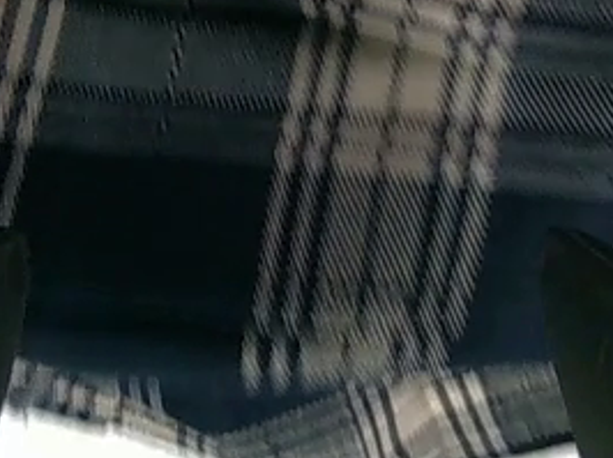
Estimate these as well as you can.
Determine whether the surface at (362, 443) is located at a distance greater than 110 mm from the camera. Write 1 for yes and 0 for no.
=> 1
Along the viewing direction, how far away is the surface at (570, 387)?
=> 13.9 cm.
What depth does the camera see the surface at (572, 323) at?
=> 13.7 cm.
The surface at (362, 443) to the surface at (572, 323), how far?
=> 11.2 cm.
